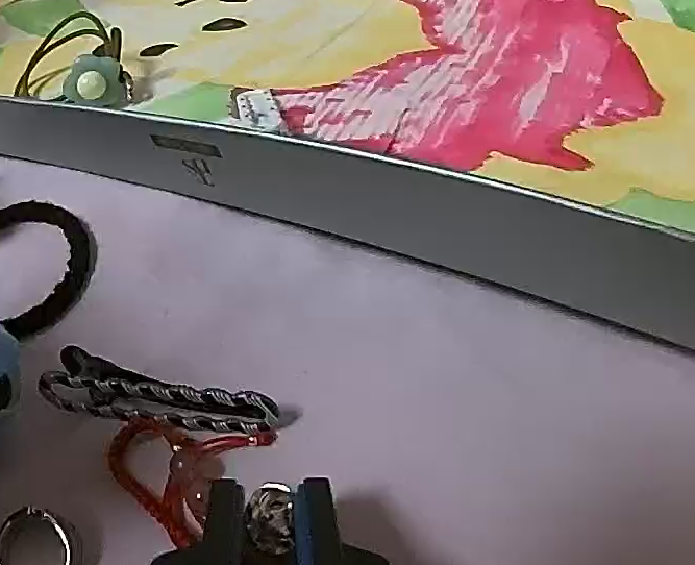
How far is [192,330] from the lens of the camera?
0.168 metres

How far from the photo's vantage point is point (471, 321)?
167 mm

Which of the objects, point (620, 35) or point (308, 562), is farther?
point (620, 35)

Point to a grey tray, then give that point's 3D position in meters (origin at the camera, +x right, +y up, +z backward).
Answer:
[357, 217], at (0.003, 0.017, -0.171)

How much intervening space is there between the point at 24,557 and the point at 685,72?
319mm

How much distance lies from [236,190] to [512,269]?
81mm

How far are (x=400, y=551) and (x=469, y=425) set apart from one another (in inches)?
1.38

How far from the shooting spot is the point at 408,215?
0.535 feet

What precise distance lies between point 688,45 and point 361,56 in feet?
0.548

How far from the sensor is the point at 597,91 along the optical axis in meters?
0.256

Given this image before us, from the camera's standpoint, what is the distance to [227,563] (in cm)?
8.8

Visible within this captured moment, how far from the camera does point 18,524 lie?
4.98 inches

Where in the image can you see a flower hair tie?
(87,76)

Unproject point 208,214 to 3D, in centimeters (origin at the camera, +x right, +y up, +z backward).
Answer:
(-4.4, 2.2, -19.9)

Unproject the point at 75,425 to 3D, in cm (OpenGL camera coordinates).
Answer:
(-6.8, -3.6, -14.7)

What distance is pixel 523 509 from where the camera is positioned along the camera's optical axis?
131 millimetres

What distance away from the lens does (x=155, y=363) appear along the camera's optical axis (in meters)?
0.161

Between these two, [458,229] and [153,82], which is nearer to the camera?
[458,229]

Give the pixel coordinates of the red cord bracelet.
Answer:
(170,467)

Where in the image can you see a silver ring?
(42,553)

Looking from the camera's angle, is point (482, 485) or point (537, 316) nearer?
point (482, 485)
